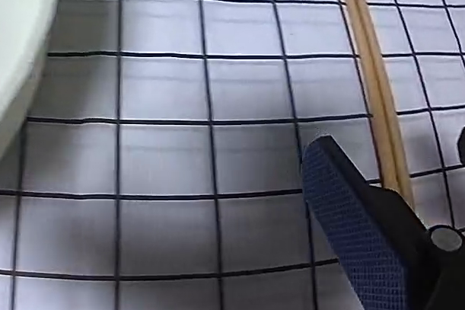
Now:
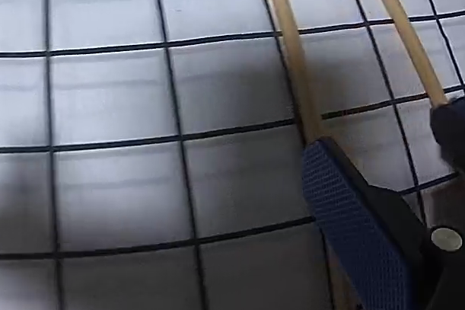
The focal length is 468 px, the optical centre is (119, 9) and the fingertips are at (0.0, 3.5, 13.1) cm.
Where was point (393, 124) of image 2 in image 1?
[431, 140]
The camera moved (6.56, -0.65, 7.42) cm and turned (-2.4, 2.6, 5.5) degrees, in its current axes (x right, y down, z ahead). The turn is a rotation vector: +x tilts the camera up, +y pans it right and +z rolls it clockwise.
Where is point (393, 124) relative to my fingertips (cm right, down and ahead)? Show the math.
Same point in image 1: (431, 140)
Lens distortion: too large to triangulate
Depth ≈ 16.8 cm
Right of the camera ≈ 11.5 cm
Down from the camera ≈ 4.8 cm
From the fingertips = (right, down, depth) − fingertips = (11.5, 4.8, 16.8) − (0.0, 3.5, 13.1) = (11.5, 1.3, 3.7) cm
Would the fingertips close on that exact spot? no
